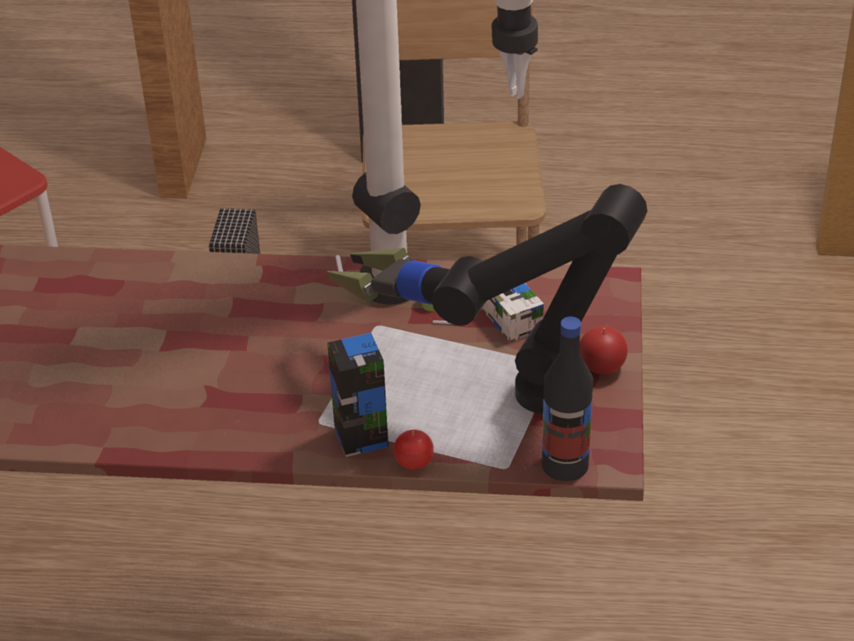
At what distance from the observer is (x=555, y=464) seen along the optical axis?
2.67 m

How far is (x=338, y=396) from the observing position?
2684 millimetres

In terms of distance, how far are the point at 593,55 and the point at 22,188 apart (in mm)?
2062

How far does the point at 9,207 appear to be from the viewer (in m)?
4.10

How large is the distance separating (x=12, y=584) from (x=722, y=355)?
1835mm

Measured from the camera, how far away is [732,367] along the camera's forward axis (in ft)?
13.95

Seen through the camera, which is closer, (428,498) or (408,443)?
(408,443)

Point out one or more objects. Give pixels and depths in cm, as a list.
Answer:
- box (358, 394): 266.7 cm

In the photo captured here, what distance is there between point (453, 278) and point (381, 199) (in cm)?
34.9

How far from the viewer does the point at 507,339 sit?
116.50 inches

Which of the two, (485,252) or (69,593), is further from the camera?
(485,252)

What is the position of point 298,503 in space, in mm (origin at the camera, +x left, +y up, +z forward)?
(301, -429, 3928)

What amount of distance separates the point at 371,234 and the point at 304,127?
2206 millimetres

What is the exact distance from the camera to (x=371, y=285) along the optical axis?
2.76 m

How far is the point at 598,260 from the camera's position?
2.58 metres

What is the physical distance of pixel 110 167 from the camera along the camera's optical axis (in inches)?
196.76

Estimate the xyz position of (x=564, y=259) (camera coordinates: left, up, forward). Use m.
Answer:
(-0.211, 0.093, 2.568)

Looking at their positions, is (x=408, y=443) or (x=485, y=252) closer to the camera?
(x=408, y=443)
